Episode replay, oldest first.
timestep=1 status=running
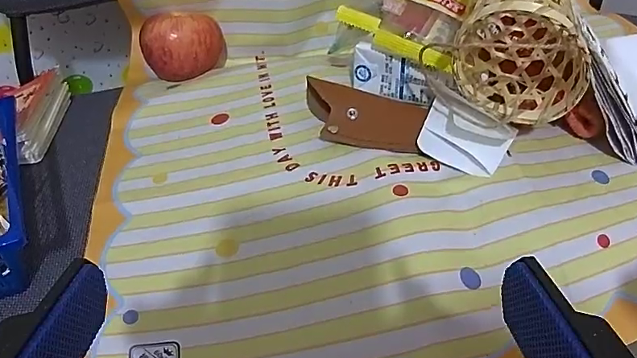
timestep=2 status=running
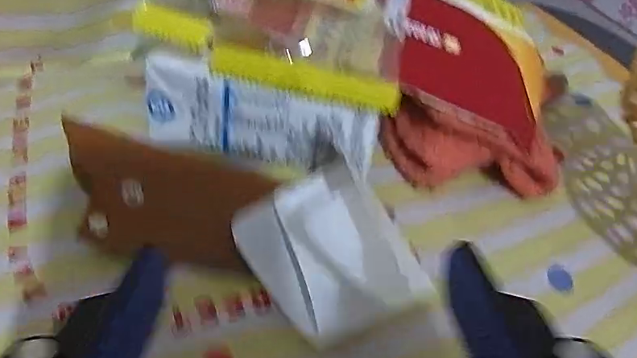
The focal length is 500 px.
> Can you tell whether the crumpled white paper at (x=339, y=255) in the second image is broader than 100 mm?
No
